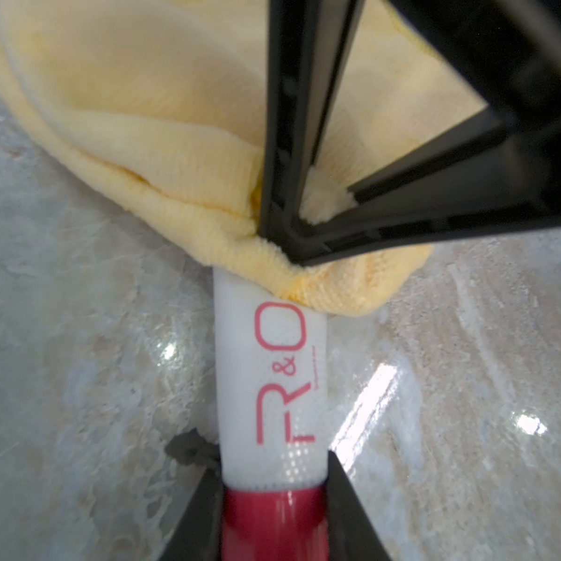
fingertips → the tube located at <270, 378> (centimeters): 3.2
